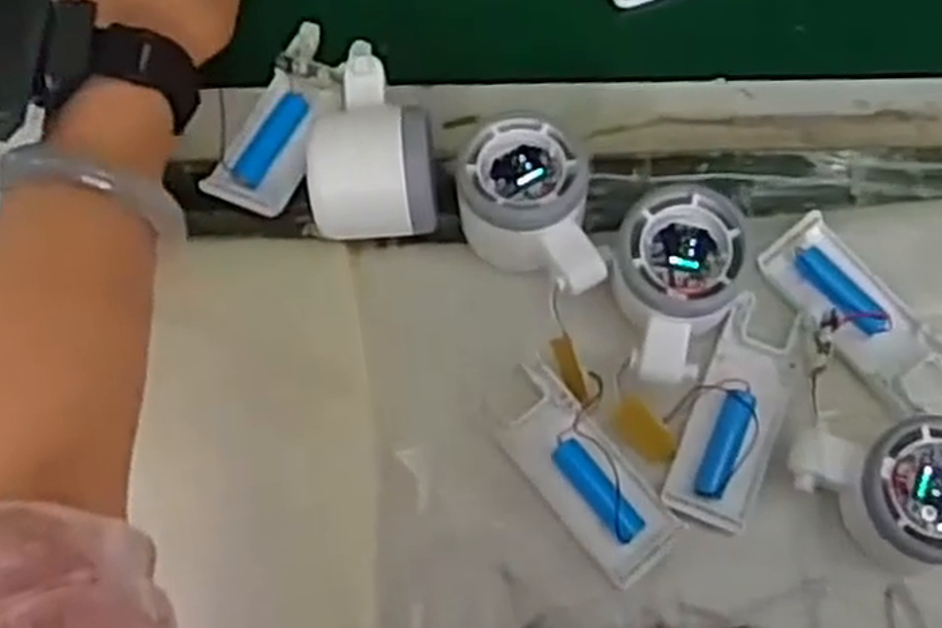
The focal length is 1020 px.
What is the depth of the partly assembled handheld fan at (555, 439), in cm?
45.0
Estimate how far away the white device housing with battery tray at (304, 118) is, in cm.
48.2
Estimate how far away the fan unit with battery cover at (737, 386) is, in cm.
44.7
